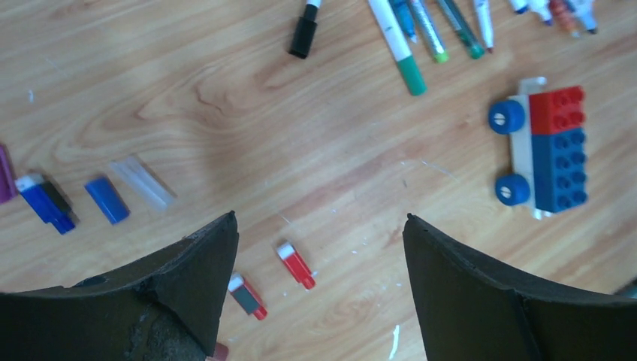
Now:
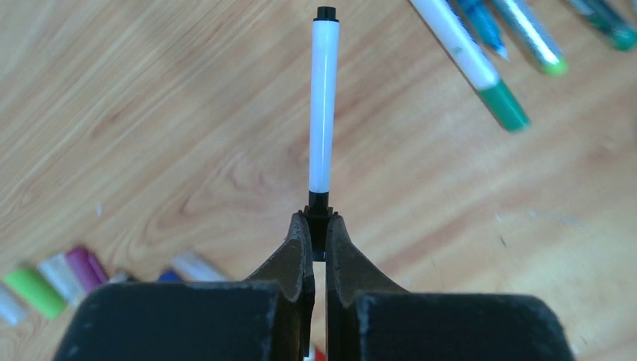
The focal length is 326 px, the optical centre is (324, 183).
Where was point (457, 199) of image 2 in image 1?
[377, 142]
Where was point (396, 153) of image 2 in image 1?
[338, 96]
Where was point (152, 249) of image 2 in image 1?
[88, 151]
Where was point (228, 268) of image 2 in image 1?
[171, 182]
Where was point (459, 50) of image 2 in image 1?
[389, 28]
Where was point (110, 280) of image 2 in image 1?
[18, 181]
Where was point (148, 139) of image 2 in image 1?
[119, 34]
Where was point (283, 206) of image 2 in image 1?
[241, 125]
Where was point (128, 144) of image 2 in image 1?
[95, 34]
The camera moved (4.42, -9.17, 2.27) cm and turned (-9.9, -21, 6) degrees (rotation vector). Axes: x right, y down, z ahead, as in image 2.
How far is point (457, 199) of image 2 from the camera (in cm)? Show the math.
In image 1: (377, 142)
Lens distortion: small
Without the rotation = (377, 142) rotated by (9.9, 21, -6) degrees = (511, 58)
Parallax in y = 58 - 199 = -141 px
Pixels from centre = 58 - 183 = -125 px
Depth = (focal length × move down - pixels from centre × move ahead) / parallax = (326 × (-9.17) - (-125) × 2.27) / (-141) = (-2989.42 - (-283.75)) / (-141) = -2705.67 / (-141) = 19.2 cm
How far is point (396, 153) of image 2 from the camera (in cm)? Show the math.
In image 1: (338, 96)
Lens distortion: small
Without the rotation = (338, 96) rotated by (9.9, 21, -6) degrees = (457, 13)
Parallax in y = 13 - 153 = -140 px
Pixels from centre = 13 - 183 = -170 px
Depth = (focal length × move down - pixels from centre × move ahead) / parallax = (326 × (-9.17) - (-170) × 2.27) / (-140) = (-2989.42 - (-385.9)) / (-140) = -2603.52 / (-140) = 18.6 cm
